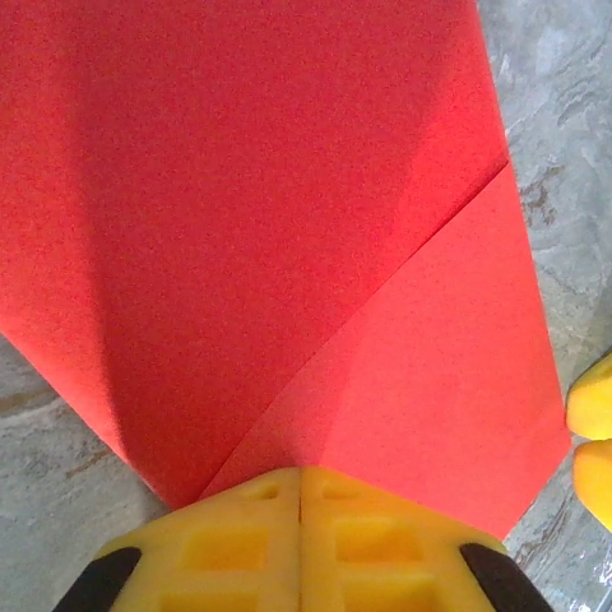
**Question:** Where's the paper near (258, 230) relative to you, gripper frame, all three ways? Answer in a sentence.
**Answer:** The fingertips will meet the paper near (258, 230) after a gripper-frame move of 0.2 inches to the left, 1.9 inches up and 0.3 inches forward.

